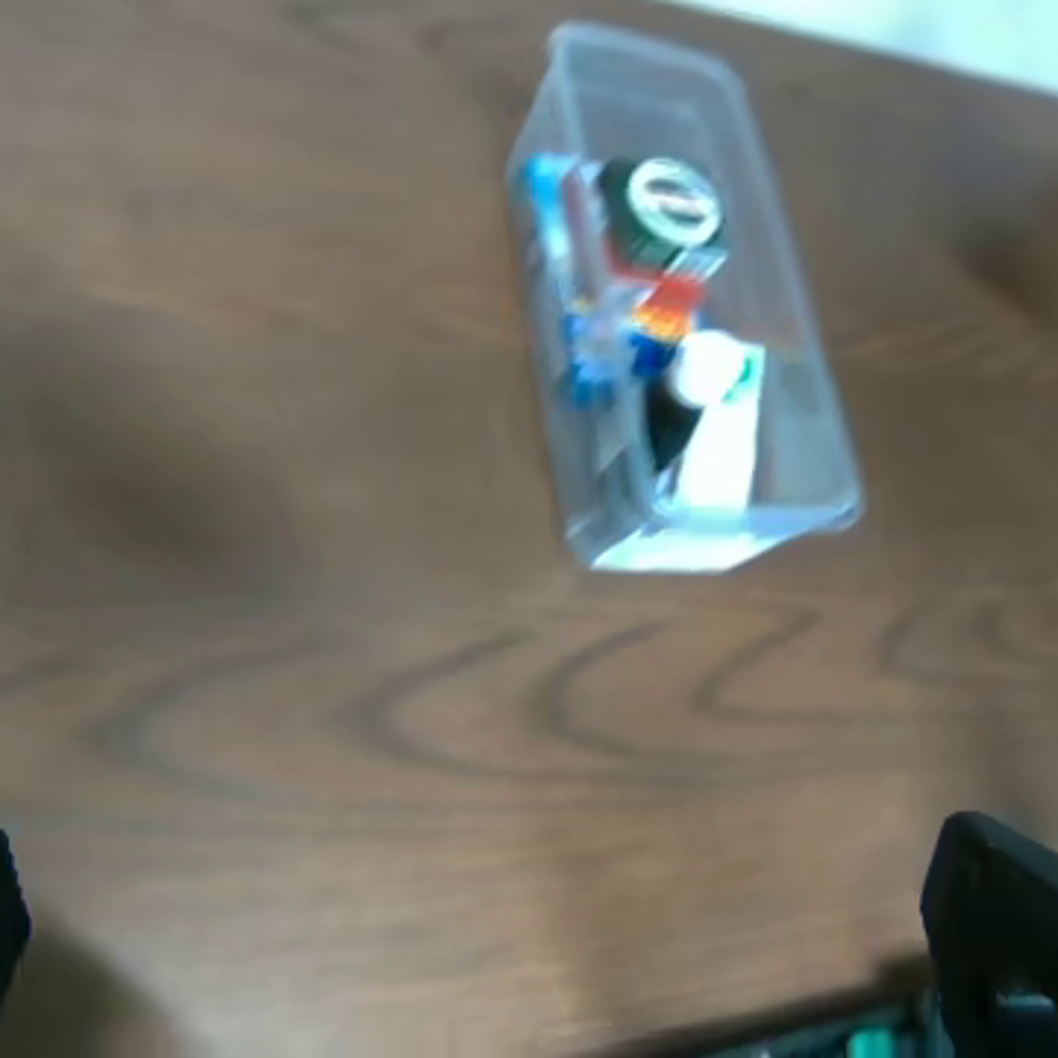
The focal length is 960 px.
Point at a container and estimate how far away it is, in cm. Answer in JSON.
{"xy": [709, 536], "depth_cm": 48.1}
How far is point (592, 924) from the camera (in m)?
0.45
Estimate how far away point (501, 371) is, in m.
0.56
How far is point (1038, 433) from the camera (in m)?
0.72
